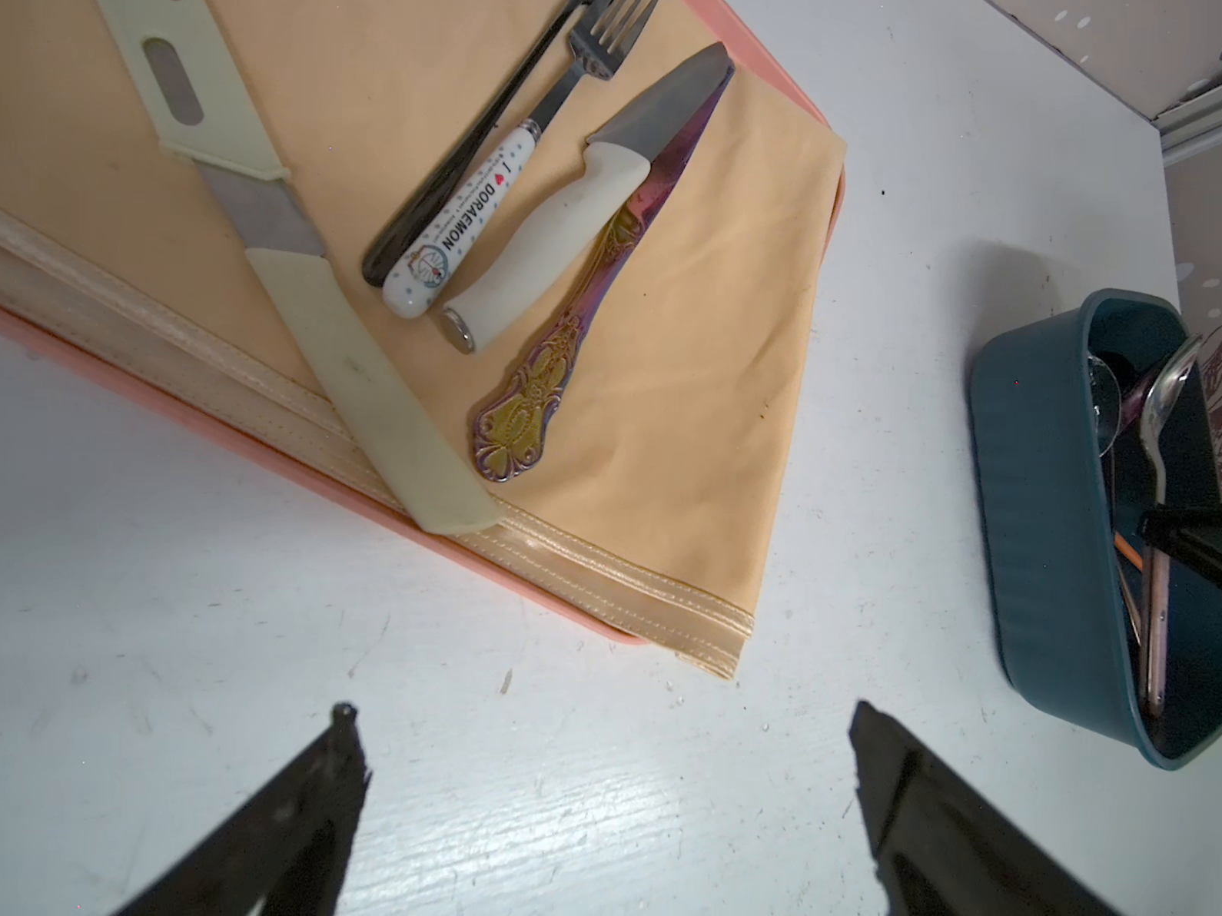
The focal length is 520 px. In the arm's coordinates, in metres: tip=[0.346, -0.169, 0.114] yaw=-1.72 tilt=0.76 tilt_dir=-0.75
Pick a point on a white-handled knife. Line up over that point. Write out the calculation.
White-handled knife: pixel (553, 233)
Spot straight below the gripper: (476, 636)
Error right in the picture ~ 0.018 m
Error up in the picture ~ 0.135 m
Picture right, in the arm's axes = (cos(yaw), sin(yaw)) = (cos(-1.72), sin(-1.72)) = (-0.149, -0.989)
Picture up, in the arm's axes = (-sin(yaw), cos(yaw)) = (0.989, -0.149)
Move = error right * picture right + error up * picture up = 0.018 * (-0.149, -0.989) + 0.135 * (0.989, -0.149) = (0.131, -0.038) m
Target = tip + move = (0.346, -0.169) + (0.131, -0.038) = (0.477, -0.207) m
Length of the move = sqrt(0.131**2 + (-0.038)**2) = 0.136 m
Lined up to begin with (within 0.02 m)? 0.136 >= 0.02, so no
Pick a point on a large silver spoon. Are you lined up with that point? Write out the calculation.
Large silver spoon: pixel (1163, 409)
Spot straight below the gripper: (476, 636)
Error right in the picture ~ 0.408 m
Error up in the picture ~ 0.101 m
Picture right, in the arm's axes = (cos(yaw), sin(yaw)) = (cos(-1.72), sin(-1.72)) = (-0.149, -0.989)
Picture up, in the arm's axes = (-sin(yaw), cos(yaw)) = (0.989, -0.149)
Move = error right * picture right + error up * picture up = 0.408 * (-0.149, -0.989) + 0.101 * (0.989, -0.149) = (0.039, -0.419) m
Target = tip + move = (0.346, -0.169) + (0.039, -0.419) = (0.385, -0.588) m
Length of the move = sqrt(0.039**2 + (-0.419)**2) = 0.421 m
Lined up (within 0.02 m)? 0.421 >= 0.02, so no
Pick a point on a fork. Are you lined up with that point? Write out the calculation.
Fork: pixel (583, 64)
Spot straight below the gripper: (476, 636)
Error right in the picture ~ 0.035 m
Error up in the picture ~ 0.214 m
Picture right, in the arm's axes = (cos(yaw), sin(yaw)) = (cos(-1.72), sin(-1.72)) = (-0.149, -0.989)
Picture up, in the arm's axes = (-sin(yaw), cos(yaw)) = (0.989, -0.149)
Move = error right * picture right + error up * picture up = 0.035 * (-0.149, -0.989) + 0.214 * (0.989, -0.149) = (0.206, -0.067) m
Target = tip + move = (0.346, -0.169) + (0.206, -0.067) = (0.552, -0.236) m
Length of the move = sqrt(0.206**2 + (-0.067)**2) = 0.217 m
Lined up (within 0.02 m)? 0.217 >= 0.02, so no
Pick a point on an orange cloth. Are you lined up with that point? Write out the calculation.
Orange cloth: pixel (713, 329)
Spot straight below the gripper: (476, 636)
Error right in the picture ~ 0.099 m
Error up in the picture ~ 0.117 m
Picture right, in the arm's axes = (cos(yaw), sin(yaw)) = (cos(-1.72), sin(-1.72)) = (-0.149, -0.989)
Picture up, in the arm's axes = (-sin(yaw), cos(yaw)) = (0.989, -0.149)
Move = error right * picture right + error up * picture up = 0.099 * (-0.149, -0.989) + 0.117 * (0.989, -0.149) = (0.101, -0.115) m
Target = tip + move = (0.346, -0.169) + (0.101, -0.115) = (0.447, -0.284) m
Length of the move = sqrt(0.101**2 + (-0.115)**2) = 0.153 m
Lined up (within 0.02 m)? 0.153 >= 0.02, so no
